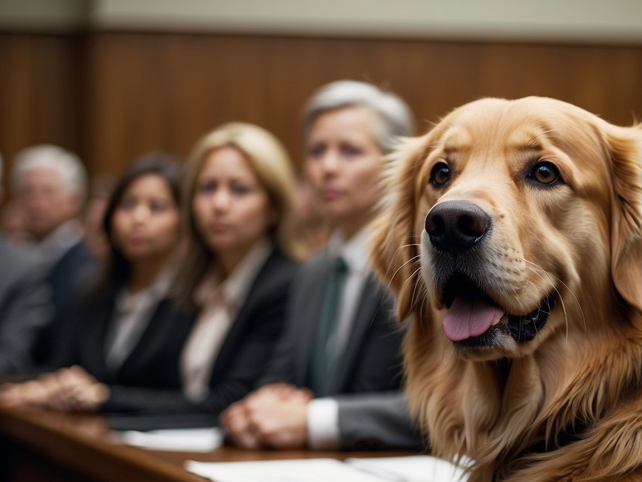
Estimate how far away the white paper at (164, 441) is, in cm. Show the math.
Edge pixels: (120, 441), (223, 438)
Real size ≈ 26.2 cm
Size in the image = sqrt((223 - 120)^2 + (441 - 438)^2) = 103 px
Focal length ≈ 930 px
Depth = focal length * real size / size in the image = 930 * 26.2 / 103 = 236.6 cm
